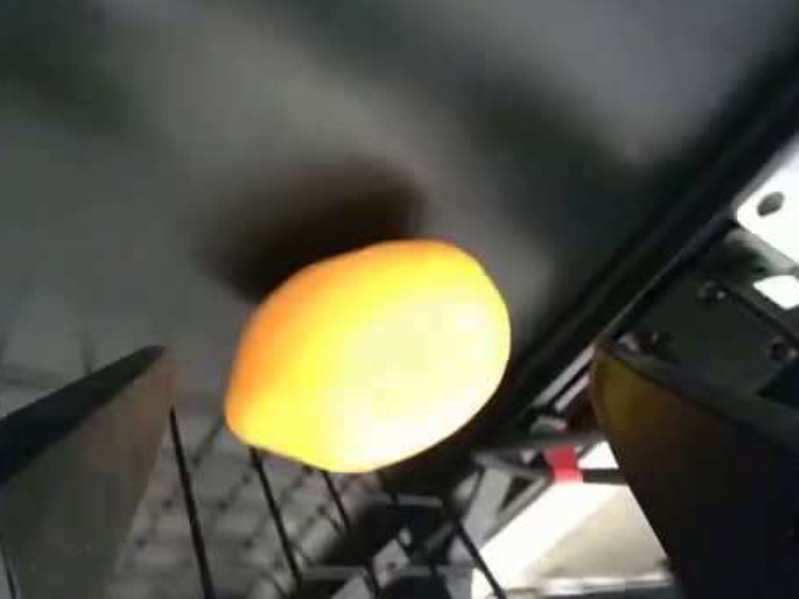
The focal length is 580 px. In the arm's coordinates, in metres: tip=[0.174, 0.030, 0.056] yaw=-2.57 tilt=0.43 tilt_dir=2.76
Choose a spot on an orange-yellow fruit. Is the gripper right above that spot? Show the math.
Orange-yellow fruit: at (373, 346)
Spot straight below the gripper: (361, 280)
Offset right in the image ≈ 0.001 m
Offset up in the image ≈ -0.014 m
Image right, in the arm's axes = (cos(yaw), sin(yaw)) = (cos(-2.57), sin(-2.57)) = (-0.841, -0.541)
Image up, in the arm's axes = (-sin(yaw), cos(yaw)) = (0.541, -0.841)
Move = offset right · image right + offset up · image up = 0.001 · (-0.841, -0.541) + (-0.014) · (0.541, -0.841) = (-0.008, 0.011) m
New position = tip + move = (0.174, 0.030) + (-0.008, 0.011) = (0.166, 0.041) m
Distance to move = √((-0.008)² + 0.011²) = 0.014 m
Lined up (within 0.02 m)? 0.014 < 0.02, so yes
